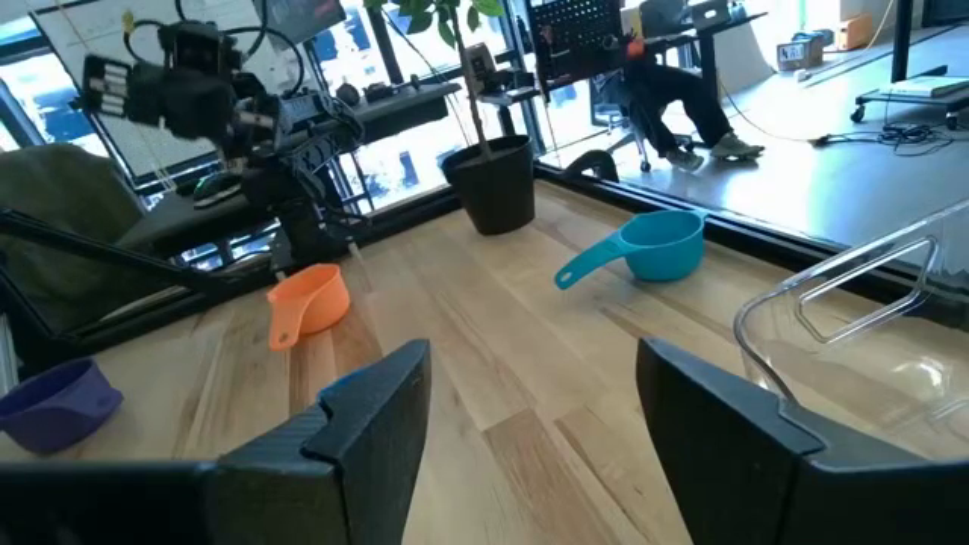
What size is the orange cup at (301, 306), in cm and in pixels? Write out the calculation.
True size ≈ 8.2 cm
Edge pixels: (272, 321), (344, 285)
Size in the image = √((344 − 272)² + (321 − 285)²) = 80 px
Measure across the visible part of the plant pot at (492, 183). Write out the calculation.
True size ≈ 9.5 cm
Edge pixels: (460, 199), (531, 175)
Size in the image = √((531 − 460)² + (199 − 175)²) = 75 px
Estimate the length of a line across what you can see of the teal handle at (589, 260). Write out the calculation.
True size ≈ 6.7 cm
Edge pixels: (555, 279), (625, 242)
Size in the image = √((625 − 555)² + (279 − 242)²) = 79 px
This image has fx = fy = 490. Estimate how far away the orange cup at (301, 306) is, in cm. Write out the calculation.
Distance from the camera = focal length × true size / size in the image = 490 × 8.2 / 80 = 50.2 cm
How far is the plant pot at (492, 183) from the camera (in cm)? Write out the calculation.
Distance from the camera = focal length × true size / size in the image = 490 × 9.5 / 75 = 62.1 cm
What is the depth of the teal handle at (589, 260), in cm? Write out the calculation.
Distance from the camera = focal length × true size / size in the image = 490 × 6.7 / 79 = 41.6 cm
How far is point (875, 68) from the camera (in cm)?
334.4
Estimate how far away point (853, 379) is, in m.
0.28
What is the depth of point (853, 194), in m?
2.12
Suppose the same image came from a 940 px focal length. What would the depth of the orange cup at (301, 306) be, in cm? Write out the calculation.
Distance from the camera = focal length × true size / size in the image = 940 × 8.2 / 80 = 96.3 cm
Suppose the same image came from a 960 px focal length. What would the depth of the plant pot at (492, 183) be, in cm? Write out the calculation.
Distance from the camera = focal length × true size / size in the image = 960 × 9.5 / 75 = 121.6 cm
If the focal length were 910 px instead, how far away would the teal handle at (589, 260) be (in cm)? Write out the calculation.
Distance from the camera = focal length × true size / size in the image = 910 × 6.7 / 79 = 77.2 cm
